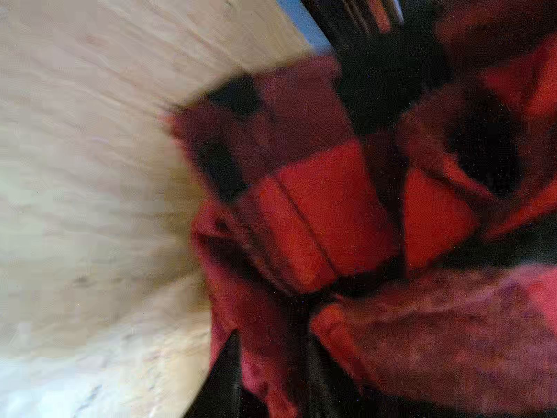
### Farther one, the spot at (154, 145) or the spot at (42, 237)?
the spot at (154, 145)

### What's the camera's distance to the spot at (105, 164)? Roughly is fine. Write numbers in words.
eight centimetres

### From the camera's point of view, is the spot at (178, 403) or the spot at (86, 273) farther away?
the spot at (178, 403)

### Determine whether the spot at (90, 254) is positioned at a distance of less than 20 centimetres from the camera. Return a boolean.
true

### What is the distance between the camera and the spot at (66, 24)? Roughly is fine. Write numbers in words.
seven centimetres

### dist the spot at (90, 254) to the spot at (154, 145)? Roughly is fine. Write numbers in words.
four centimetres

